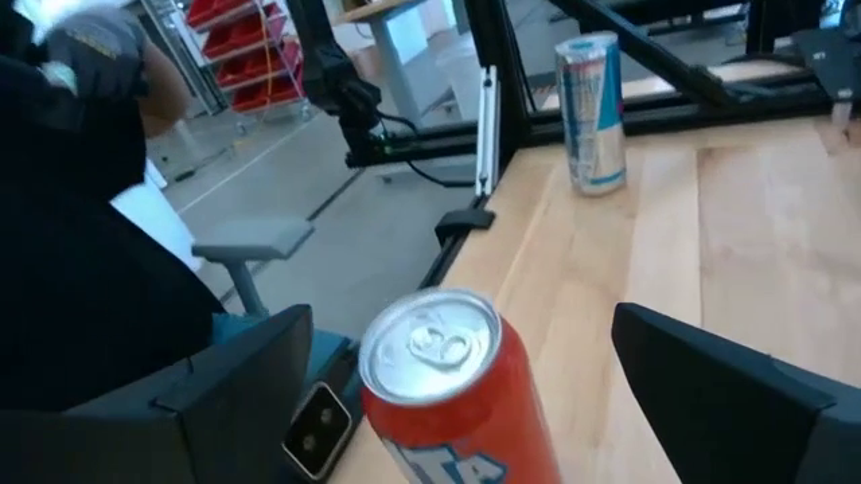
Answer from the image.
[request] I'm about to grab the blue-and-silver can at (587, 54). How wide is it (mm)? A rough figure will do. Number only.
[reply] 48
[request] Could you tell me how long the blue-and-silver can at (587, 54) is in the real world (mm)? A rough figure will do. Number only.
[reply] 140
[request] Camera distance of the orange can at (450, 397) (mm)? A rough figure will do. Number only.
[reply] 138
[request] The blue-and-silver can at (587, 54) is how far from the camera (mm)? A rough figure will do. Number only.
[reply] 352
